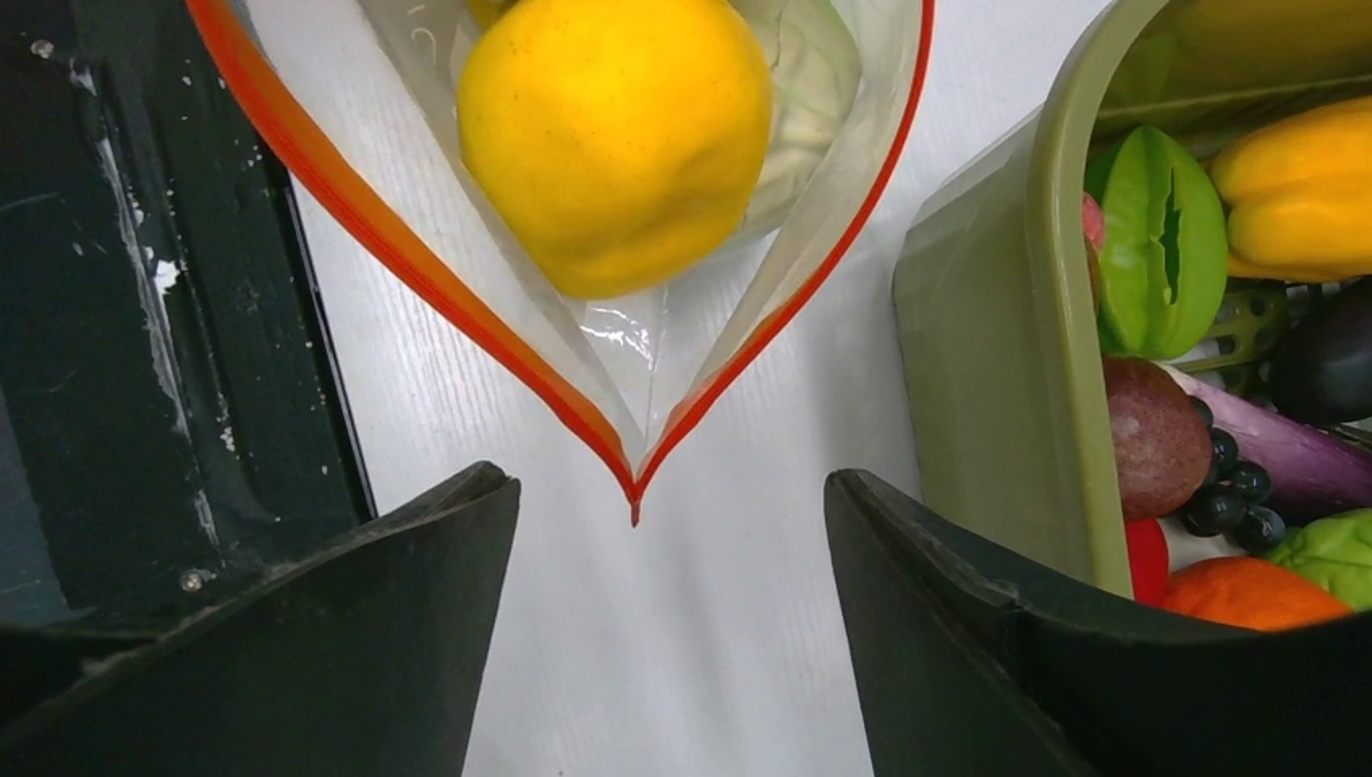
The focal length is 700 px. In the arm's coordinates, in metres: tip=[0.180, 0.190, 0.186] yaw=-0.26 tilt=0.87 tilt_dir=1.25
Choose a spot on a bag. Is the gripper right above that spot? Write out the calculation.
Bag: at (688, 322)
Where the gripper would land: (646, 421)
Gap right in the image ≈ 0.019 m
Gap up in the image ≈ 0.048 m
Image right, in the arm's axes = (cos(yaw), sin(yaw)) = (cos(-0.26), sin(-0.26)) = (0.966, -0.257)
Image up, in the arm's axes = (-sin(yaw), cos(yaw)) = (0.257, 0.966)
Move = gap right × image right + gap up × image up = 0.019 × (0.966, -0.257) + 0.048 × (0.257, 0.966) = (0.031, 0.041) m
New position = tip + move = (0.180, 0.190) + (0.031, 0.041) = (0.211, 0.231) m
Distance to move = √(0.031² + 0.041²) = 0.051 m
Lined up (within 0.02 m)? 0.051 ≥ 0.02, so no
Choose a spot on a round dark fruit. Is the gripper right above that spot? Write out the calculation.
Round dark fruit: at (1212, 513)
Where the gripper would land: (646, 421)
Gap right in the image ≈ 0.217 m
Gap up in the image ≈ -0.029 m
Image right, in the arm's axes = (cos(yaw), sin(yaw)) = (cos(-0.26), sin(-0.26)) = (0.966, -0.257)
Image up, in the arm's axes = (-sin(yaw), cos(yaw)) = (0.257, 0.966)
Move = gap right × image right + gap up × image up = 0.217 × (0.966, -0.257) + (-0.029) × (0.257, 0.966) = (0.202, -0.084) m
New position = tip + move = (0.180, 0.190) + (0.202, -0.084) = (0.382, 0.106) m
Distance to move = √(0.202² + (-0.084)²) = 0.219 m
Lined up (within 0.02 m)? 0.219 ≥ 0.02, so no
